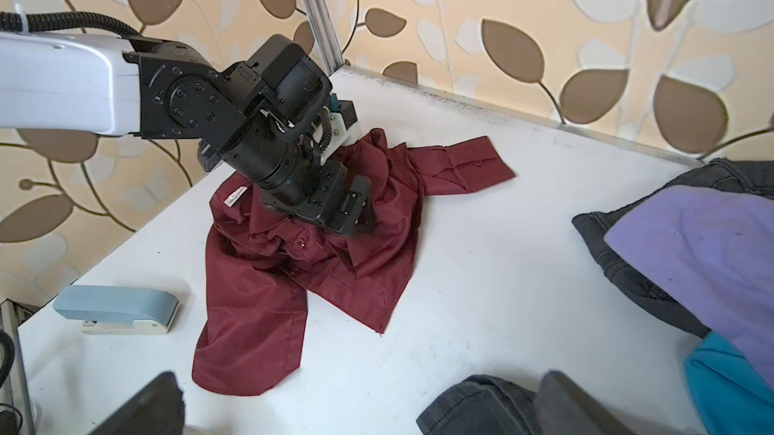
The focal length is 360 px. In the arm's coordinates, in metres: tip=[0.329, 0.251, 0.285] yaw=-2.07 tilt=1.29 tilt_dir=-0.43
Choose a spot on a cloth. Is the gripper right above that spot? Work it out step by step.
Cloth: pixel (257, 313)
Going straight down, the gripper lands: below the image
Offset right in the image ≈ -0.173 m
Offset up in the image ≈ 0.172 m
Image right, in the arm's axes = (cos(yaw), sin(yaw)) = (cos(-2.07), sin(-2.07)) = (-0.479, -0.878)
Image up, in the arm's axes = (-sin(yaw), cos(yaw)) = (0.878, -0.479)
Move = offset right × image right + offset up × image up = -0.173 × (-0.479, -0.878) + 0.172 × (0.878, -0.479) = (0.234, 0.070) m
Goal = tip + move = (0.329, 0.251) + (0.234, 0.070) = (0.563, 0.321) m
Length of the move = √(0.234² + 0.070²) = 0.244 m
Lined up (within 0.02 m)? 0.244 ≥ 0.02, so no
